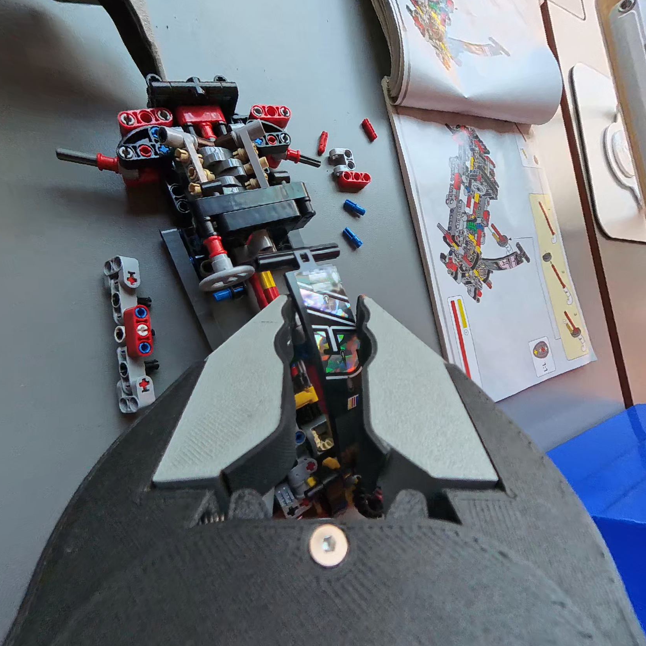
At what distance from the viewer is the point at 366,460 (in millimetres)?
75

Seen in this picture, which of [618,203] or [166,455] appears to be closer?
[166,455]

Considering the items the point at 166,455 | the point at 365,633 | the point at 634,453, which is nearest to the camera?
the point at 365,633

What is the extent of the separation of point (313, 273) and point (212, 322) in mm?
70

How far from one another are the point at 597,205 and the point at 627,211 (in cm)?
7.3

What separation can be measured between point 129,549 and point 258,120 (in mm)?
176

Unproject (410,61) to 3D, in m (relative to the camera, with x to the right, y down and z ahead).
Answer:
(0.064, -0.189, 0.232)

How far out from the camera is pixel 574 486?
205 mm

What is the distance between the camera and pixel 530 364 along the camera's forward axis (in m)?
0.281

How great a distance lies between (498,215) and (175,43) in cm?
27.3

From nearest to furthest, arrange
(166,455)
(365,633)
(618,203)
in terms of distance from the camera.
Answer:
(365,633), (166,455), (618,203)

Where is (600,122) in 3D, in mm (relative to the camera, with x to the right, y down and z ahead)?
(355, -256, 404)

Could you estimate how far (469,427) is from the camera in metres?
0.073

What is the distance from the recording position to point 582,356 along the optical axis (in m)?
0.310

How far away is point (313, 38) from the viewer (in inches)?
9.05

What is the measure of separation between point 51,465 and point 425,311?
9.21 inches

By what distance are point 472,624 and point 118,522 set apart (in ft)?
0.192

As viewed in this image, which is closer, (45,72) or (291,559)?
(291,559)

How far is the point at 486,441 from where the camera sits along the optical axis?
7.0 cm

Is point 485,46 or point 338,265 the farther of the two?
point 485,46

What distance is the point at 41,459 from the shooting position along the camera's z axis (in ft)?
0.447

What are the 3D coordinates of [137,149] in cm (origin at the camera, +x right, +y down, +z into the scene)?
(-8.4, -7.8, 14.5)

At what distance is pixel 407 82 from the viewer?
23.4 centimetres
